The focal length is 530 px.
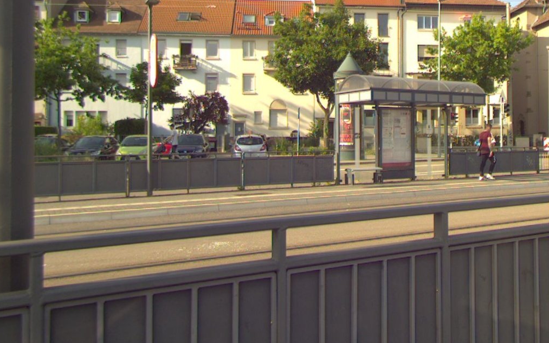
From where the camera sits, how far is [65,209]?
396 inches

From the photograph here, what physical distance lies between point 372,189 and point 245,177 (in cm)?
358

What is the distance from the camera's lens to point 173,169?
1358 centimetres

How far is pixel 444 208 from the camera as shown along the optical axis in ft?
34.4

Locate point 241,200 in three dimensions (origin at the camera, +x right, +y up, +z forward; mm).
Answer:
(-649, -564, 11272)

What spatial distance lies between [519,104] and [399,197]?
4875 centimetres

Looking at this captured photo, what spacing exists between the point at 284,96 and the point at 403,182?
35.2 metres

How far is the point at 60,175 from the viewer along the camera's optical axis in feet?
41.3

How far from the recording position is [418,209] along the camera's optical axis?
10324 millimetres

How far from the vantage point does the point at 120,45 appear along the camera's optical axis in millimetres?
48392

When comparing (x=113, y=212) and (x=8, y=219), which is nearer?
(x=8, y=219)

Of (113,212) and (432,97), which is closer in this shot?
(113,212)

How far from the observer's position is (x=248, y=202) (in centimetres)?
1126

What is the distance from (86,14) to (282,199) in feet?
143

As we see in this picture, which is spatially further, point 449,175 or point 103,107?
point 103,107

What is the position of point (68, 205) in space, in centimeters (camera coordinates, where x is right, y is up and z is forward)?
(-372, -57, 1035)

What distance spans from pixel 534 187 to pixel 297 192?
6.67 m

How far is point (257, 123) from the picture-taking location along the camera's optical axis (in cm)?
4855

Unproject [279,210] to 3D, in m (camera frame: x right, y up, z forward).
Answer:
(0.13, -0.73, 10.70)

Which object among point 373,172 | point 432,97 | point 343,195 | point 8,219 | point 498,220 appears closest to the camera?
point 498,220

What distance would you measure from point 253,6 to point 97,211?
43.4 m

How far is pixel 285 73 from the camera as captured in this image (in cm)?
3805

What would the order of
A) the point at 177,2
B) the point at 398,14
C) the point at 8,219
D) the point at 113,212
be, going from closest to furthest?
the point at 8,219 < the point at 113,212 < the point at 398,14 < the point at 177,2
